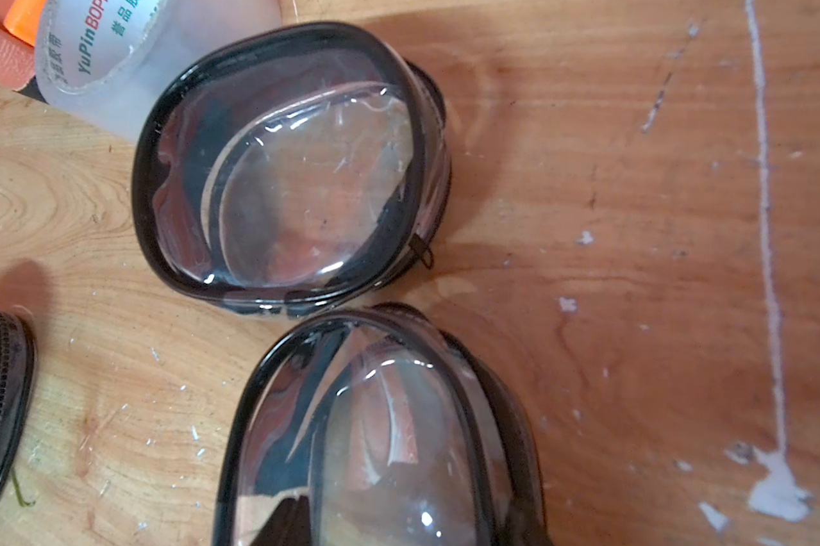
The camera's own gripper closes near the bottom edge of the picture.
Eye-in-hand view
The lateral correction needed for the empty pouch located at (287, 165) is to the left.
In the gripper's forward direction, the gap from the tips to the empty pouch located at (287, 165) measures 0.106 m.
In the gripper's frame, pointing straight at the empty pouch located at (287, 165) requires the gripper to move up.
